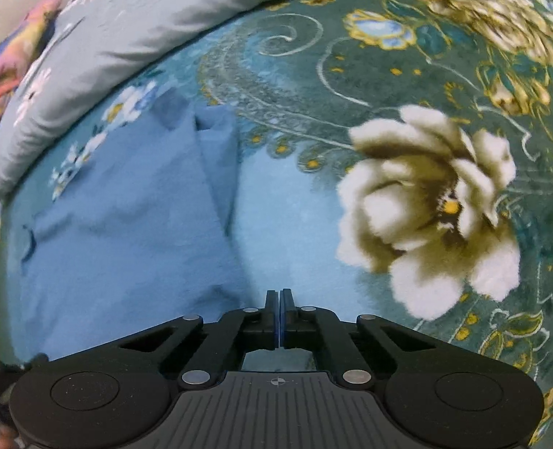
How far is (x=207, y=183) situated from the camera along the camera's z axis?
0.21 metres

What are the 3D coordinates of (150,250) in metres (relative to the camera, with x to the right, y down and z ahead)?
(-0.107, 0.021, 0.213)

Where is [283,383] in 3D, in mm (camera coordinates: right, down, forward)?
(2, 36, 54)

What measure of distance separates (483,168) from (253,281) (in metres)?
0.20

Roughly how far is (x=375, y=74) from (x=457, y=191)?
0.412 ft

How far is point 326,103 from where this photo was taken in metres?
0.21

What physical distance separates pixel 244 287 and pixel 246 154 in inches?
4.19

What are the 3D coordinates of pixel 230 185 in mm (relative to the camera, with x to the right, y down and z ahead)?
(-36, -31, 212)

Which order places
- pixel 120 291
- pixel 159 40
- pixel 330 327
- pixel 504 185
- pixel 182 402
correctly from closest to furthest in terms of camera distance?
pixel 182 402 → pixel 330 327 → pixel 504 185 → pixel 120 291 → pixel 159 40

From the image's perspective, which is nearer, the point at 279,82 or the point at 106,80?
the point at 279,82

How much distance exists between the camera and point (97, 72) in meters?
0.28

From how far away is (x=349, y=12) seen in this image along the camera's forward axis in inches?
9.26

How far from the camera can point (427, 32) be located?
0.664 feet

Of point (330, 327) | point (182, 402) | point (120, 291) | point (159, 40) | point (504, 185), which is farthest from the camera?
point (159, 40)

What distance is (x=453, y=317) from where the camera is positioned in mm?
144

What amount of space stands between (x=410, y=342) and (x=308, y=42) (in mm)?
279

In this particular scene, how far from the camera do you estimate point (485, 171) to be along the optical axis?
6.28 inches

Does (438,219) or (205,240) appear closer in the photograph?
(438,219)

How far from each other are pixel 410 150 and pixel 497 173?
0.251 feet

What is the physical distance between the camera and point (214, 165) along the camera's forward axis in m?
0.22

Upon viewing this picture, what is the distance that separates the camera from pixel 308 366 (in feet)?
0.53

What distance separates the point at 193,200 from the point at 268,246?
0.07m

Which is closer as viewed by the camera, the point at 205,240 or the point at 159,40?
the point at 205,240
